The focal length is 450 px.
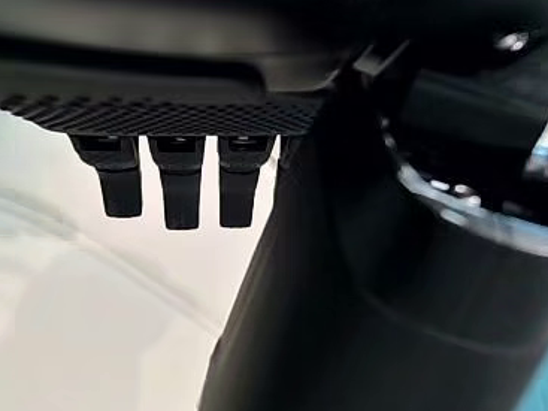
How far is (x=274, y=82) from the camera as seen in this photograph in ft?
0.22

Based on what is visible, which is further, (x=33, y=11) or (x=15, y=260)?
(x=15, y=260)

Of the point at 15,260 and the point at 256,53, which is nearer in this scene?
the point at 256,53

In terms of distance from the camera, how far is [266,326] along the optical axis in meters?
0.08

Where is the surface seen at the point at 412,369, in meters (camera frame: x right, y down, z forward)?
(0.020, 0.024, 0.070)

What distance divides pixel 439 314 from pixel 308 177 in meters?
0.03

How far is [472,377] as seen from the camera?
0.07m

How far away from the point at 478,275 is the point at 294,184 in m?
0.03

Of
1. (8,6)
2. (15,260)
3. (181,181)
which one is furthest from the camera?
(15,260)

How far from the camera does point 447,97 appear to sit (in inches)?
2.53

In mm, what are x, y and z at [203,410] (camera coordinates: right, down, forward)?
(-16, 45, 100)

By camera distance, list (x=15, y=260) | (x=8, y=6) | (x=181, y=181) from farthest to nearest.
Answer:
(x=15, y=260), (x=181, y=181), (x=8, y=6)

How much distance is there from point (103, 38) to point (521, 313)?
2.61 inches

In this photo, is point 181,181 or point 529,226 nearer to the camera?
point 529,226

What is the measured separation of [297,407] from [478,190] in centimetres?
4.5

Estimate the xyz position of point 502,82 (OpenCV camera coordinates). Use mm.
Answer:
(31, -17, 65)

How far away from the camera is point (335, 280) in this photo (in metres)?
0.07

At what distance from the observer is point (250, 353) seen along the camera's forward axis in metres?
0.09

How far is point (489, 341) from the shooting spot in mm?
67

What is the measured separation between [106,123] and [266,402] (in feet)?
0.20

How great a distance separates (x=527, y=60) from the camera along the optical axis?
0.212ft

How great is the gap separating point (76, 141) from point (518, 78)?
0.342 feet

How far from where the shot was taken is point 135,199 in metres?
0.15
